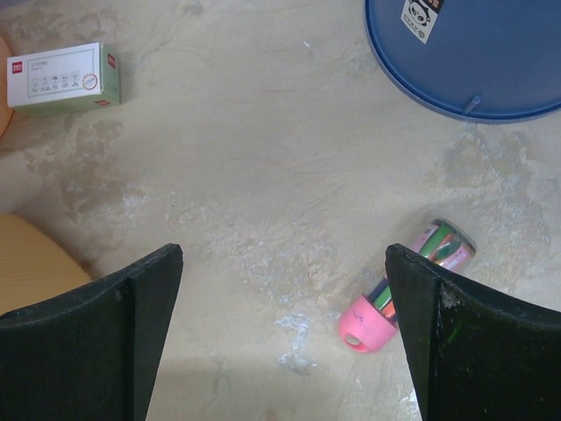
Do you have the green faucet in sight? No
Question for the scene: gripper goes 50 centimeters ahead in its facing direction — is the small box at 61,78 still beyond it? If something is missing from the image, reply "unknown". No
